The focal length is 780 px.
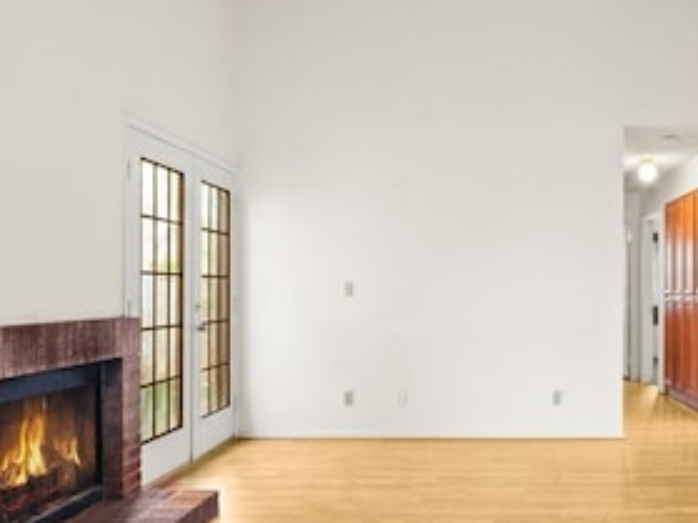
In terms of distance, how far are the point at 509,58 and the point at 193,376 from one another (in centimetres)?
345

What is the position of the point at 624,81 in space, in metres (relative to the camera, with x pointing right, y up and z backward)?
(2.24, 1.47, -6.13)

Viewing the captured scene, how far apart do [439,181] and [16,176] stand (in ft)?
11.4

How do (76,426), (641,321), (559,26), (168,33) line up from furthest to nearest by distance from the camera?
(641,321) > (559,26) > (168,33) > (76,426)

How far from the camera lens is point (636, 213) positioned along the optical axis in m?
10.4

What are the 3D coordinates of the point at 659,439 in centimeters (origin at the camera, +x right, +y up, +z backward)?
(252, -144, -595)

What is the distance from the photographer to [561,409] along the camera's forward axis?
6099mm

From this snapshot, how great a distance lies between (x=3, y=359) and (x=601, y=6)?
16.6 feet

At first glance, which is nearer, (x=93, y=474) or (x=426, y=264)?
(x=93, y=474)

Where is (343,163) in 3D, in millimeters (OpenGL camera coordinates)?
(-2, 786, -6505)

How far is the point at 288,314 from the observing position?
21.4ft

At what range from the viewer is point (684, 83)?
604 centimetres

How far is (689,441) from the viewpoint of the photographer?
19.0 ft

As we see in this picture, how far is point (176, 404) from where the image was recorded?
5390 mm

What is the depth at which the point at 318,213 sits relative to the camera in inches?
257

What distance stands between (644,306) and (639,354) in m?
0.67

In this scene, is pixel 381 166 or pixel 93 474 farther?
pixel 381 166

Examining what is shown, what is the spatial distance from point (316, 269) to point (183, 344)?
1390 mm

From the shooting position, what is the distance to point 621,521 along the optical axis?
3.76 metres

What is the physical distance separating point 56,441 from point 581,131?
4359mm

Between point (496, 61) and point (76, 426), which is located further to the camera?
point (496, 61)

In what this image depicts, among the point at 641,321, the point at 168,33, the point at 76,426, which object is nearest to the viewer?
the point at 76,426

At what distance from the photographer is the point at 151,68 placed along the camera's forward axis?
4.99 metres
